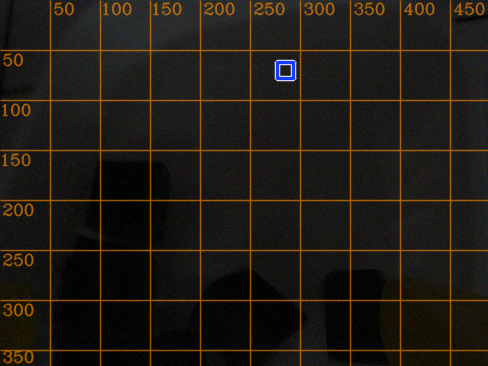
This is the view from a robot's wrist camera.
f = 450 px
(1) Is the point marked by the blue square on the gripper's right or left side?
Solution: The point marked by the blue square? right.
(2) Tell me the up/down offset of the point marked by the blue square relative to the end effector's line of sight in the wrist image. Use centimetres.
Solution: Around 0.3 centimetres up, I think.
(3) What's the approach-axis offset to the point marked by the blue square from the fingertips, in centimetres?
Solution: About 15.1 centimetres, forward only.
